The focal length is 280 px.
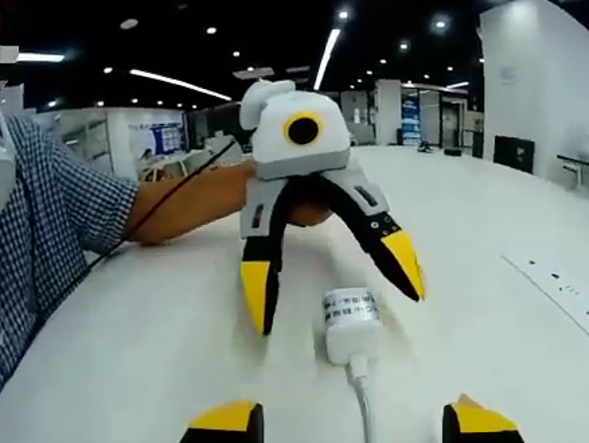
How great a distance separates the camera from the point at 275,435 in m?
0.119

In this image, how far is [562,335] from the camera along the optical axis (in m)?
0.132

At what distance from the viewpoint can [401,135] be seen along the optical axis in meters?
6.279

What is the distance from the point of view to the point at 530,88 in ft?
5.750

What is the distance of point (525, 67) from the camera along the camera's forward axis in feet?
5.741

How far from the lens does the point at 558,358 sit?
114 mm

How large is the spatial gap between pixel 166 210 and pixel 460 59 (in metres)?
6.266

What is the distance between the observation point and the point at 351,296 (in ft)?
0.563

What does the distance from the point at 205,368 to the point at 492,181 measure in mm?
824

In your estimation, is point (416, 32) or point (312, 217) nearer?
point (312, 217)

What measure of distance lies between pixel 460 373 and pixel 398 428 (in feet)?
0.187

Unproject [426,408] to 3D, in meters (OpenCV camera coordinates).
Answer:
(0.069, 0.101, 0.117)

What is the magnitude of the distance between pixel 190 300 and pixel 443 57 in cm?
623.6

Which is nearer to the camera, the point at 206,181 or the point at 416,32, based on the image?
the point at 206,181

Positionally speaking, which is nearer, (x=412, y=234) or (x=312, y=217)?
(x=312, y=217)

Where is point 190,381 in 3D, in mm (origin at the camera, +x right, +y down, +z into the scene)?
(-76, 102, 161)

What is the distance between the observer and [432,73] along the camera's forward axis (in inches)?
211.94
